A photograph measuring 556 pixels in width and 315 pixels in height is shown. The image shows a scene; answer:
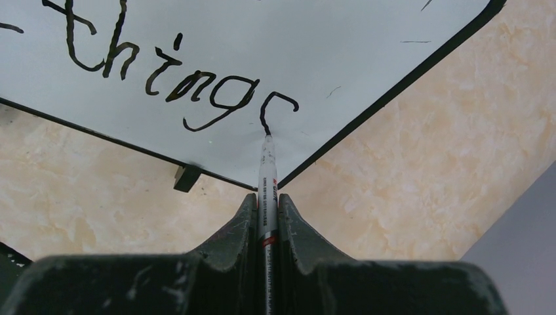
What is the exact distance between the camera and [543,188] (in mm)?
439

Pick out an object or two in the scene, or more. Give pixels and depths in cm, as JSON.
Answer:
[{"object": "whiteboard", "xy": [368, 45], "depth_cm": 13.0}, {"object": "thin marker", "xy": [269, 171], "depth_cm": 15.3}, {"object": "small hooked stroke", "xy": [263, 109], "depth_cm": 17.3}]

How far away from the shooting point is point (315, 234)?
0.09m

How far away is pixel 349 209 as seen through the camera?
0.33 meters

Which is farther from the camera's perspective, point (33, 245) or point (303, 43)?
point (33, 245)

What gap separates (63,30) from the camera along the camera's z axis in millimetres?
138

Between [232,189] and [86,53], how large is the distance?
165mm

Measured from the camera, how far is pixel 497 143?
38.5cm

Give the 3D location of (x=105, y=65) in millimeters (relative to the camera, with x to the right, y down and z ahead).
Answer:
(-95, -51, 154)

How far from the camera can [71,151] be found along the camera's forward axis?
0.741ft

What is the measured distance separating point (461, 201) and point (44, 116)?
46.8 centimetres

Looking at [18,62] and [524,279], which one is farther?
[524,279]

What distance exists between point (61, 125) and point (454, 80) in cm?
40.3

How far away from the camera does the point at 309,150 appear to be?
202 mm

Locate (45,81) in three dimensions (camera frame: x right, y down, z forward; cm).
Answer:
(-13.9, -4.7, 16.7)

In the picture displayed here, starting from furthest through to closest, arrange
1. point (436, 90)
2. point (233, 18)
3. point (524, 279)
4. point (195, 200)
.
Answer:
1. point (524, 279)
2. point (436, 90)
3. point (195, 200)
4. point (233, 18)

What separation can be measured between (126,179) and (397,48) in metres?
0.23

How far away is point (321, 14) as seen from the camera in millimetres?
120
